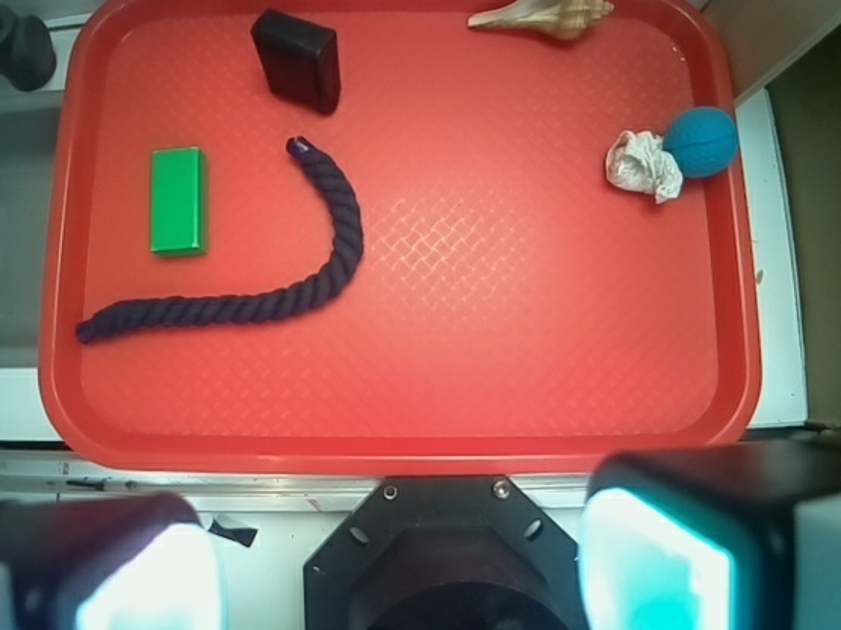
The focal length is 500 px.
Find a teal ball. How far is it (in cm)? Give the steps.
Location: (702, 142)
Edges: (677, 161), (733, 118)
Apparent size = sqrt((733 - 677)**2 + (161 - 118)**2) = 71 px
Real size ~ 4.0 cm
Depth = focal length * real size / apparent size = 500 * 4.0 / 71 = 28.2 cm
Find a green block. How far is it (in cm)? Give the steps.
Location: (177, 200)
Edges: (178, 148), (178, 256)
Apparent size = 256 - 148 = 108 px
Real size ~ 6.4 cm
Depth = focal length * real size / apparent size = 500 * 6.4 / 108 = 29.6 cm
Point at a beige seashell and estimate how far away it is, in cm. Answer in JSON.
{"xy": [545, 15], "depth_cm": 30.0}
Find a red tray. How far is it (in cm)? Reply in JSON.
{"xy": [400, 446], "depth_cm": 27.4}
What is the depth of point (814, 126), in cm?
29.1
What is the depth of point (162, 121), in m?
0.30
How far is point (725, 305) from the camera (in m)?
0.29
